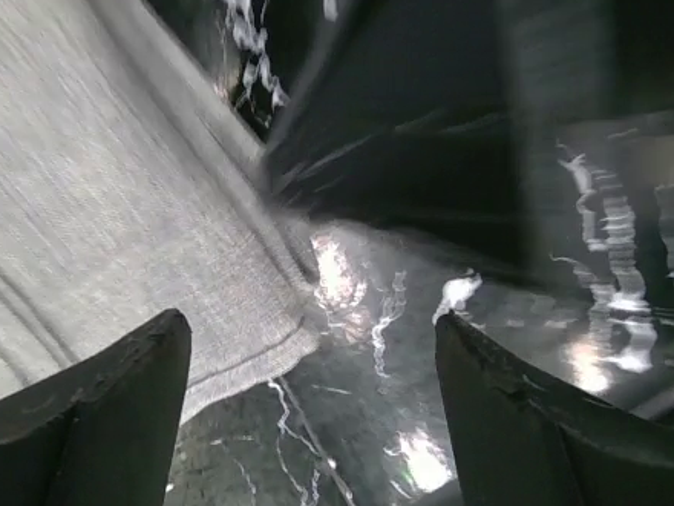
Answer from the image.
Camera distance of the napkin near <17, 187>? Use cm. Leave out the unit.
18.2
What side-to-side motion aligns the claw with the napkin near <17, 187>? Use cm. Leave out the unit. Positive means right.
-9.3
